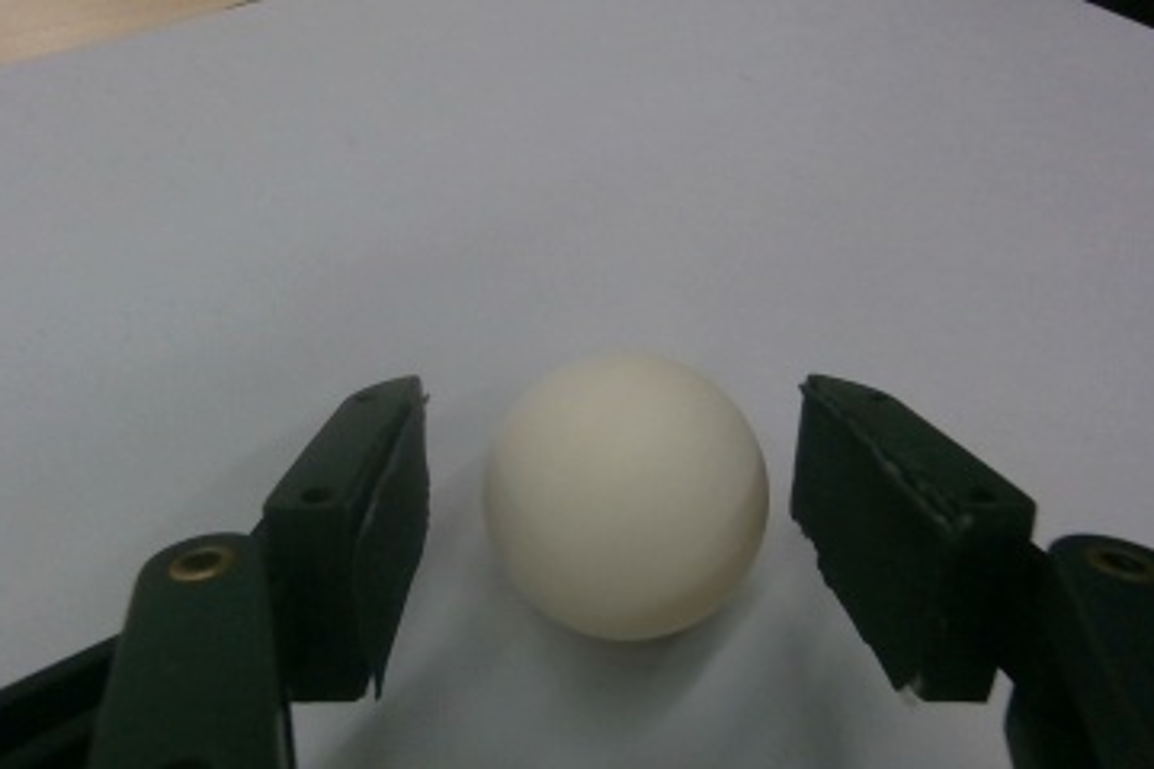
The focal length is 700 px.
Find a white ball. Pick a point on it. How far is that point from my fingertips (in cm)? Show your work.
Where the fingertips would meet: at (601, 430), depth ≈ 11.4 cm
White ball: at (629, 472), depth ≈ 8.2 cm
Ahead = object depth − fingertip depth = 8.2 − 11.4 = -3.2 cm
Right of the fingertips ≈ 0.1 cm
Down from the fingertips ≈ 0.3 cm
Distance = √(ahead² + right² + down²) = √((-3.2)² + 0.1² + 0.3²) = 3.2 cm
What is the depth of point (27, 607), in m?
0.101
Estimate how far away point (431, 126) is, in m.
0.176
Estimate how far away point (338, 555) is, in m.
0.065
